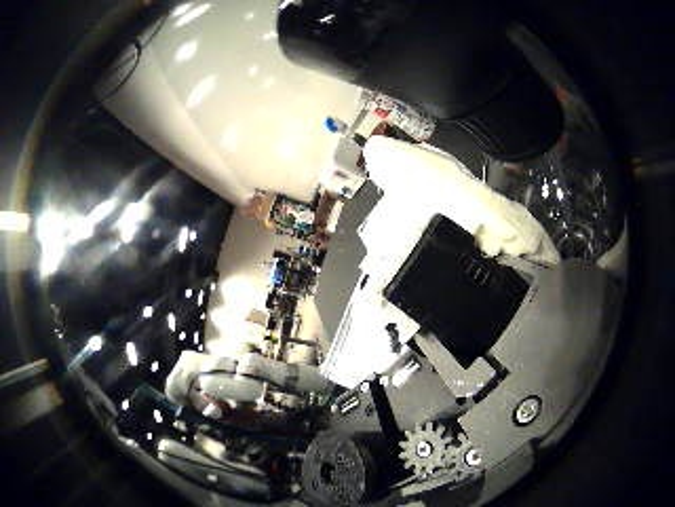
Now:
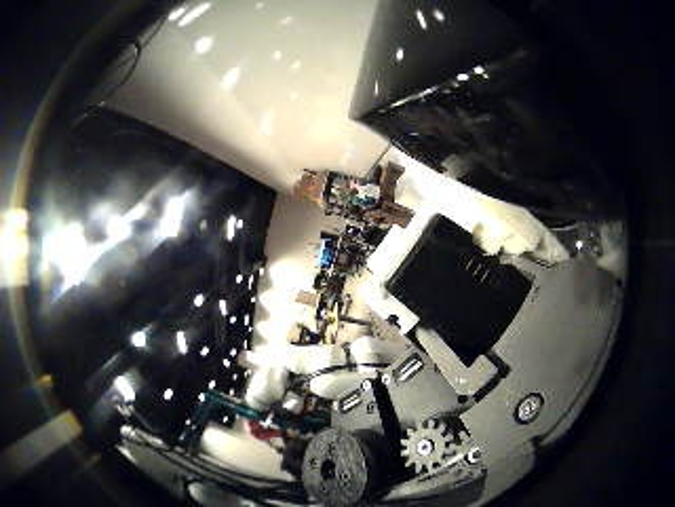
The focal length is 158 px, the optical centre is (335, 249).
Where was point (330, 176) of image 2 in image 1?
[277, 197]
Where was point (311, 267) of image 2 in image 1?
[261, 286]
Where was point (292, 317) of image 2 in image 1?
[242, 337]
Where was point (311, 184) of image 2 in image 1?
[259, 204]
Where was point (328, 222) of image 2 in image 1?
[280, 242]
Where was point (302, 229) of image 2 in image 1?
[252, 247]
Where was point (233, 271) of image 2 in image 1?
[182, 285]
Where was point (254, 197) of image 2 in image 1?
[210, 211]
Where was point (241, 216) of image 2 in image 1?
[196, 229]
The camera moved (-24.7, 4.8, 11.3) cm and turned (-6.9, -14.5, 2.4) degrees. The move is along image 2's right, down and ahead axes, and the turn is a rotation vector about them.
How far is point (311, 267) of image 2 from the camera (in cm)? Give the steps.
In image 1: (261, 286)
Lens distortion: small
With the camera's turn undone = (261, 286) rotated by (6.9, 14.5, -2.4) degrees = (307, 266)
Parallax in x = 307 - 311 = -4 px, too small to triangulate
Depth: about 596.1 cm
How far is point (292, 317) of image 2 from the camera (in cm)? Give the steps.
In image 1: (242, 337)
Lens distortion: too large to triangulate
Depth: about 587.9 cm
